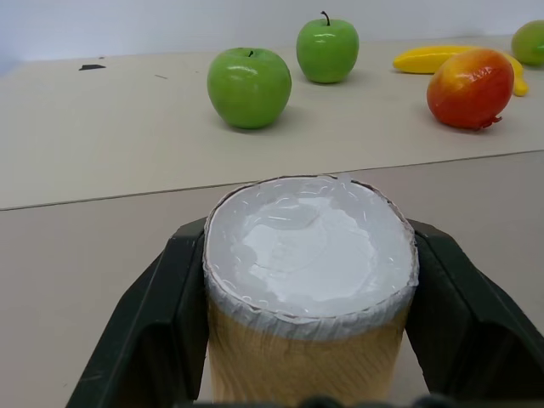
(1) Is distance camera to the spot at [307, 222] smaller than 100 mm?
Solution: Yes
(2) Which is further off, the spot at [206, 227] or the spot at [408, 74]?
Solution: The spot at [408, 74]
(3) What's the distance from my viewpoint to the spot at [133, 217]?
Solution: About 216 mm
